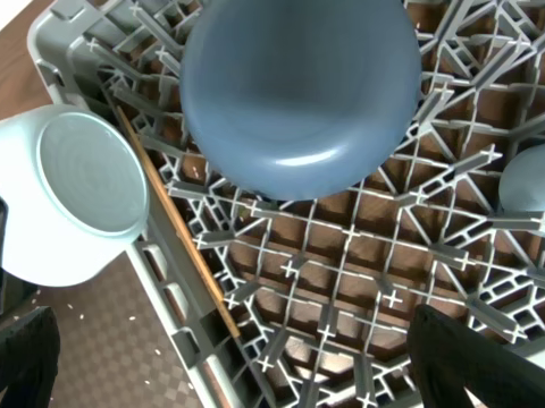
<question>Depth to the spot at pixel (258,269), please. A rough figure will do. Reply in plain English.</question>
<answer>Close to 36 cm.</answer>
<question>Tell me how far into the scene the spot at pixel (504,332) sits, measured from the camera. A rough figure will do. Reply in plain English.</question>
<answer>Approximately 29 cm.</answer>
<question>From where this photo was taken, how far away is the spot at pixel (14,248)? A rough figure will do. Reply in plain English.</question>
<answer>The camera is 18 cm from the spot at pixel (14,248).</answer>
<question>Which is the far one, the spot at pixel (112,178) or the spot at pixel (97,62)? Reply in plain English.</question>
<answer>Probably the spot at pixel (97,62).</answer>
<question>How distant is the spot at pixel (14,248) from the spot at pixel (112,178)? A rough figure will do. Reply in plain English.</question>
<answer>That's roughly 6 cm.</answer>
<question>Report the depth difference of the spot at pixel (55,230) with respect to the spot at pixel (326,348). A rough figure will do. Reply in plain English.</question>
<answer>Close to -17 cm.</answer>
